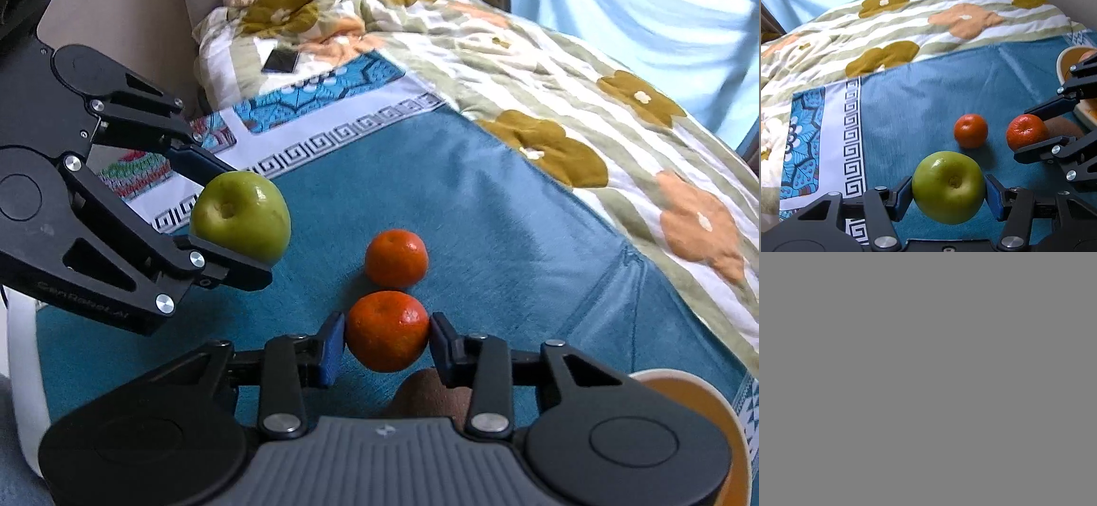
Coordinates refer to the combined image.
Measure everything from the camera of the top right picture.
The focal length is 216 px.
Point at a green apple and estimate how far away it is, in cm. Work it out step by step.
Position in the image: (949, 187)
Edge pixels: (913, 175), (983, 199)
Size in the image = sqrt((983 - 913)^2 + (199 - 175)^2) = 74 px
Real size ≈ 4.8 cm
Distance = focal length * real size / size in the image = 216 * 4.8 / 74 = 14.0 cm
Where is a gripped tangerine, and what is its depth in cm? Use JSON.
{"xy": [1026, 131], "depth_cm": 18.1}
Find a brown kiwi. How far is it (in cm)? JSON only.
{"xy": [1064, 127], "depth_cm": 20.7}
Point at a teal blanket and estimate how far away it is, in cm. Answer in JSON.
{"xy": [924, 99], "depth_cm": 28.7}
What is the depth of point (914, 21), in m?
0.78
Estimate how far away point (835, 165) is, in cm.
23.5
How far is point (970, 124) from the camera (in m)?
0.22
